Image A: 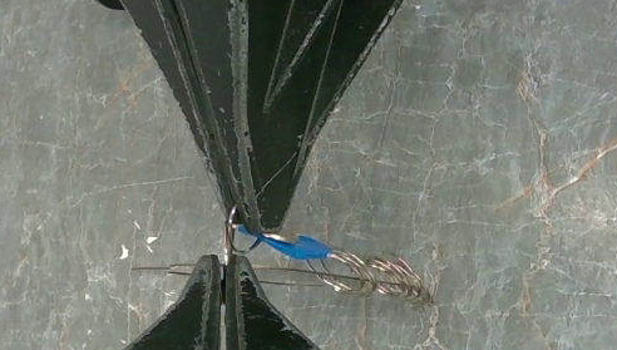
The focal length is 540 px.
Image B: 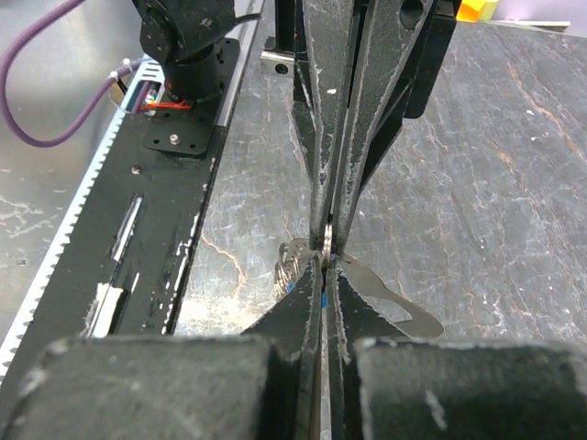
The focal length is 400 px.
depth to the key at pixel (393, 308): 14.4 inches
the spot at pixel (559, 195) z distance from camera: 17.0 inches
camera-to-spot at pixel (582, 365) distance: 1.2 inches
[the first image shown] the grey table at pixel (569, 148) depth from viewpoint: 12.1 inches
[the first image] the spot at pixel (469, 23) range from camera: 13.4 inches
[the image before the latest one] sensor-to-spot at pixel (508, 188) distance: 12.3 inches
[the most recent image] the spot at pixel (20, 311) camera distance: 14.3 inches
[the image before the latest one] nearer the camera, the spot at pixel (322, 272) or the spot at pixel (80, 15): the spot at pixel (322, 272)
